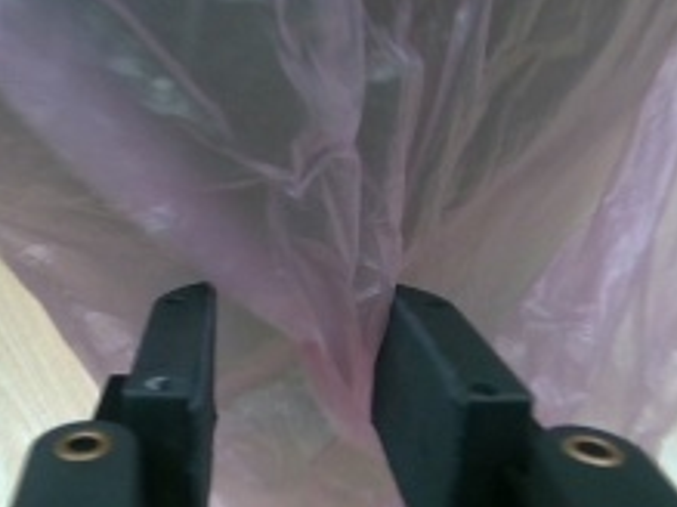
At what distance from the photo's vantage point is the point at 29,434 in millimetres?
234

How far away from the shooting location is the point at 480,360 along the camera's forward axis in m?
0.08

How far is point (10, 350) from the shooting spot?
258 millimetres

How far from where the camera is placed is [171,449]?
70 mm

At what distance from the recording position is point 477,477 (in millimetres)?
75

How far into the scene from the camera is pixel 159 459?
0.231 feet

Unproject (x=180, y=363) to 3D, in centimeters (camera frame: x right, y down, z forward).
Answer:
(-1.9, 1.3, 7.7)

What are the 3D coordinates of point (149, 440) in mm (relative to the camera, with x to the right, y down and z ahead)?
(-20, 20, 70)

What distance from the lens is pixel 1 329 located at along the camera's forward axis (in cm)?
26.6

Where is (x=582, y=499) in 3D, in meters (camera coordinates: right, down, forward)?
(0.022, 0.022, 0.064)

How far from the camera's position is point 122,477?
6.0cm

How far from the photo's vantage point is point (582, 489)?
2.58 inches
